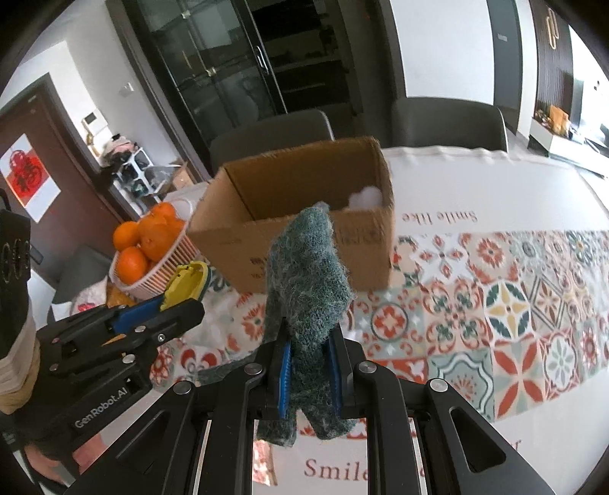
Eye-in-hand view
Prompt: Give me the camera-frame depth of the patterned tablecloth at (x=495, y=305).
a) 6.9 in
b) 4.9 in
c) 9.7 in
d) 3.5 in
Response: c

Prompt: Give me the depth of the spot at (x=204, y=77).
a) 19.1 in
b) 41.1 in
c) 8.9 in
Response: b

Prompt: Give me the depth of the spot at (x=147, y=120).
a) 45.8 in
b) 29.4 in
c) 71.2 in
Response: a

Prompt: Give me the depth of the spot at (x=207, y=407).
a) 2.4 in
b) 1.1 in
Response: a

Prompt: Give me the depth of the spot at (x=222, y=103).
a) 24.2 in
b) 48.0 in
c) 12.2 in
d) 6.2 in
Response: b

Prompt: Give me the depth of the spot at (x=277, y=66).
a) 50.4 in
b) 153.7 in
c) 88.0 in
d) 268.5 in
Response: c

